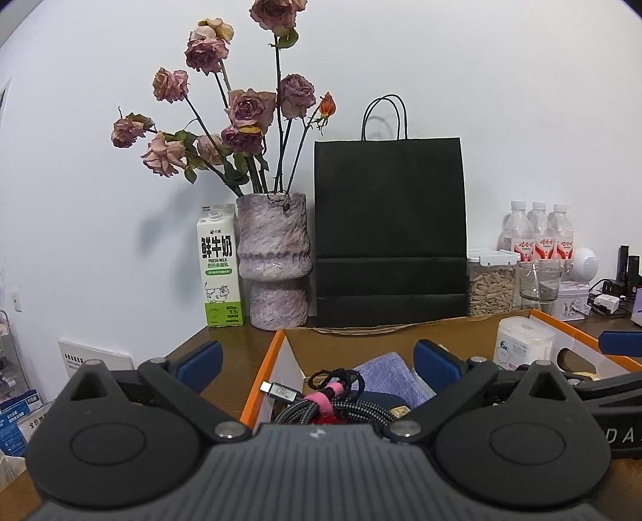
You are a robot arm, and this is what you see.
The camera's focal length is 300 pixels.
Operator: From the camera, how far is the surface at <189, 279>?
Robot: 26.1 inches
Operator: From the camera, how far is the surface at <142, 100>?
Robot: 23.8 inches
Operator: From the camera, how far is the surface at <196, 65>?
Robot: 13.1 inches
Operator: From the camera, how far is the surface at <557, 390>?
Robot: 2.6 inches
Operator: From the camera, how far is the surface at <337, 372>?
Robot: 8.3 inches
Operator: From the camera, how far is the surface at <195, 190>?
Robot: 24.7 inches
